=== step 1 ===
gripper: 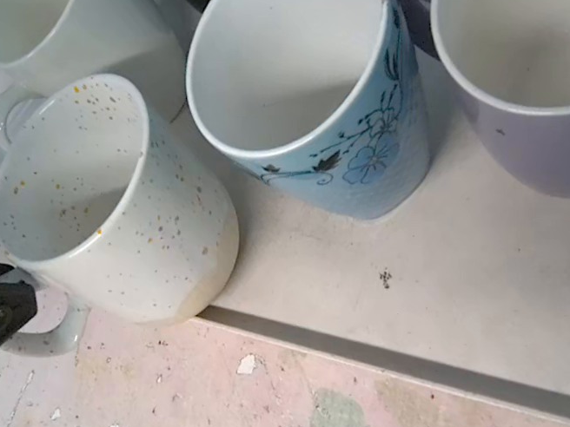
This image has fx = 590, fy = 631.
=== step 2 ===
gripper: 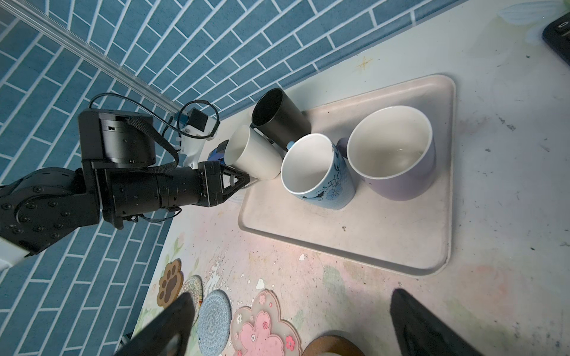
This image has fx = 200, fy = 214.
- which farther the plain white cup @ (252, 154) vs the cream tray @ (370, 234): The plain white cup
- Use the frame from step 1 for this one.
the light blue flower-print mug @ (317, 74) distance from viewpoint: 284 mm
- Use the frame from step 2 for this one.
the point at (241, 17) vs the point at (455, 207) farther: The point at (241, 17)
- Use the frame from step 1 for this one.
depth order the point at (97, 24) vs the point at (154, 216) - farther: The point at (97, 24)
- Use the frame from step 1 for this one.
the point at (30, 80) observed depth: 310 mm
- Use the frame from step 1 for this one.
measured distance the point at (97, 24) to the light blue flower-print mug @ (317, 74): 113 mm
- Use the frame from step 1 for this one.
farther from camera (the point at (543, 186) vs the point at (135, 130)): The point at (135, 130)
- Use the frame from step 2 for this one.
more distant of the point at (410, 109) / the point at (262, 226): The point at (262, 226)
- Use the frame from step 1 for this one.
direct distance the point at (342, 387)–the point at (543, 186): 123 mm
